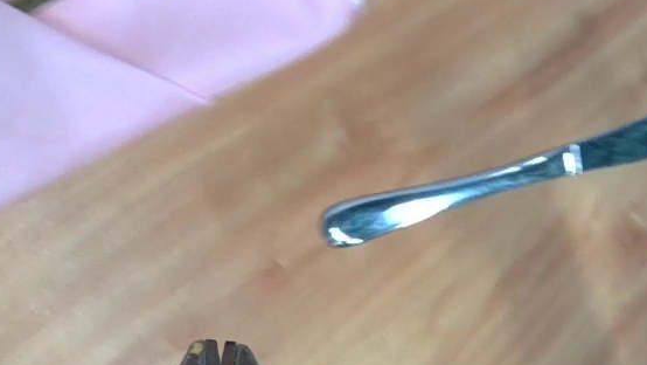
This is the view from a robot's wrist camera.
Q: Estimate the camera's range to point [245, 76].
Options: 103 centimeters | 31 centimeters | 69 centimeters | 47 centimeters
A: 31 centimeters
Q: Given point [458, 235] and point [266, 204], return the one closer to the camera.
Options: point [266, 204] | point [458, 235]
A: point [266, 204]
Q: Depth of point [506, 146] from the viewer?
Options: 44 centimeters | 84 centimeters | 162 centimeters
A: 44 centimeters
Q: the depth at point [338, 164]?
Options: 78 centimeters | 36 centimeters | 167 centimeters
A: 36 centimeters
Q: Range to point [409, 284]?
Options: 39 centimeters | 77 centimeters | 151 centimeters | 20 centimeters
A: 39 centimeters
